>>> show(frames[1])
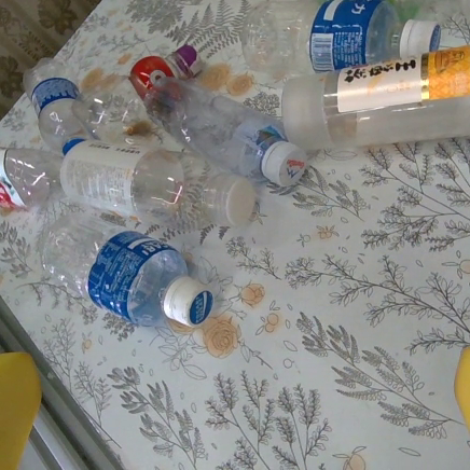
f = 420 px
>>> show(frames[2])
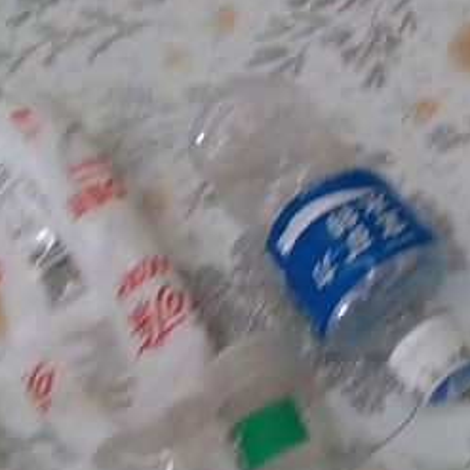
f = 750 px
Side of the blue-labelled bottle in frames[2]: right.
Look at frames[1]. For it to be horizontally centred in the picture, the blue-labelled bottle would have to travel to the right.
